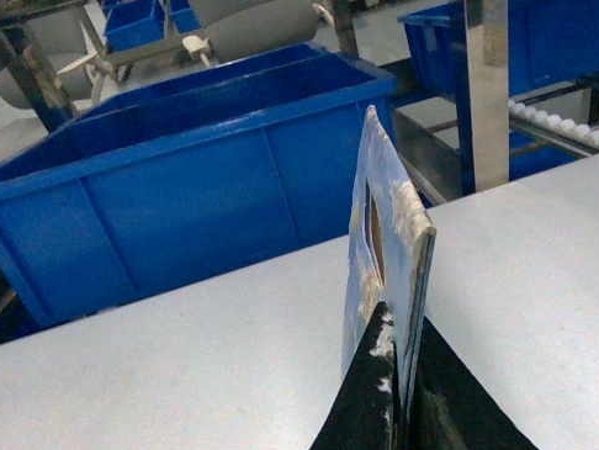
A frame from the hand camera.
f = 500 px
Operator: what's the gap in depth from the spot at pixel <208, 358> to the spot at pixel <117, 176>
Tell me briefly.
Robot: It's 0.091 m deeper.
Operator: The spot at pixel <268, 350> is how far from the camera? Tell me briefly.
Robot: The camera is 0.422 m from the spot at pixel <268, 350>.
Operator: From the camera, how far is the spot at pixel <70, 359>? Tell me briefly.
Robot: I'd say 0.476 m.
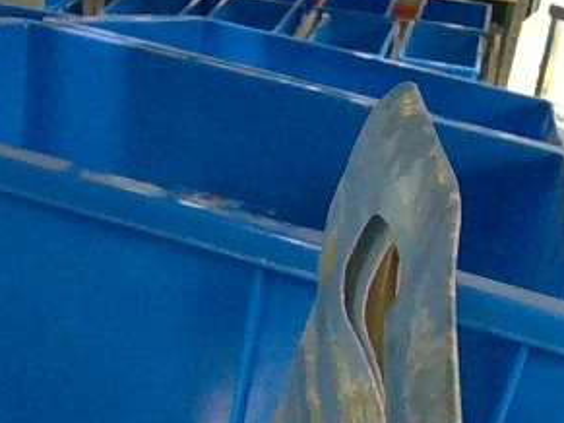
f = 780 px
Operator: The spot at pixel <80, 365> is how far from the camera? Tell me briefly.
Robot: The camera is 0.319 m from the spot at pixel <80, 365>.
Operator: From the camera, how far is the spot at pixel <283, 270>? Tell me briefly.
Robot: I'd say 0.277 m.
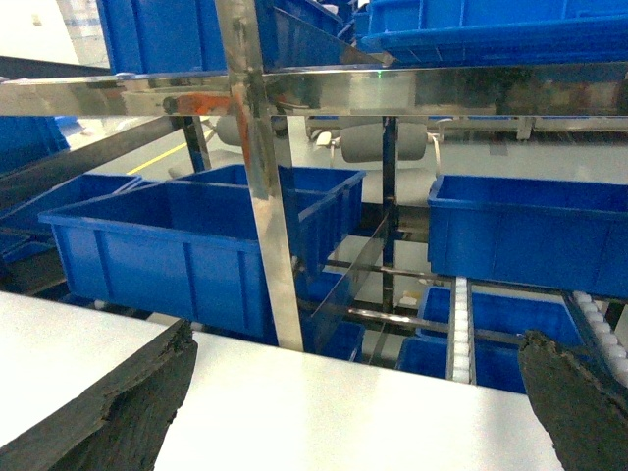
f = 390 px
Operator: The spot at pixel <580, 288> is how far from the camera? Tell me briefly.
Robot: The camera is 0.763 m from the spot at pixel <580, 288>.
Operator: From the camera, how far is the table located at <295, 413>? Tell me briefly.
Robot: I'd say 0.457 m.
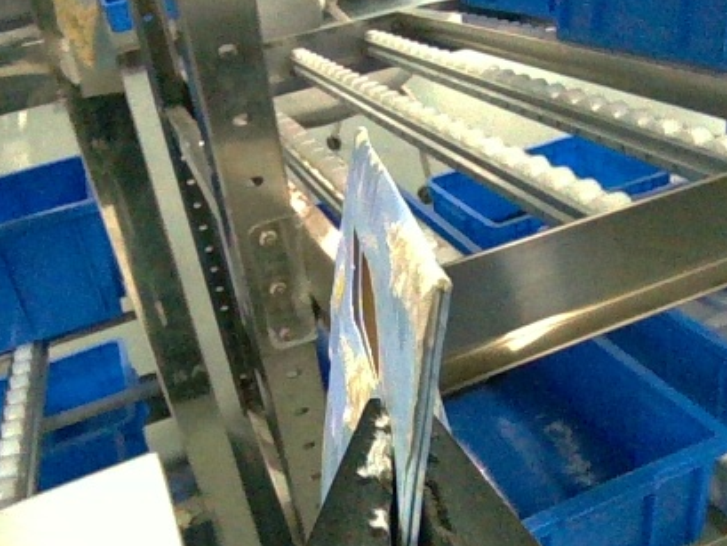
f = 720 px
Operator: The spot at pixel <527, 447> is how far from the camera? Tell me briefly.
Robot: The camera is 1.090 m from the spot at pixel <527, 447>.
Operator: From the camera, how far is the spot at pixel <553, 56>? Tell me briefly.
Robot: I'd say 0.974 m.
